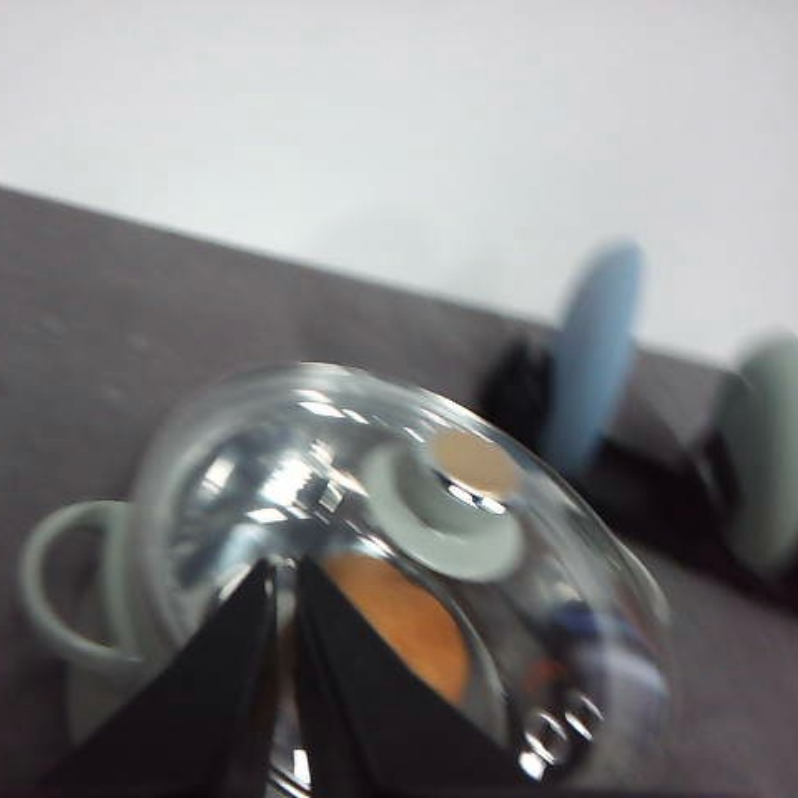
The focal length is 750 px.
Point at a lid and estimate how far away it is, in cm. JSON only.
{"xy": [467, 552], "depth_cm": 29.4}
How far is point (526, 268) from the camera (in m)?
0.888
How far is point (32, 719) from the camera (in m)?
0.362
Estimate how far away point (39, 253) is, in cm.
66.5
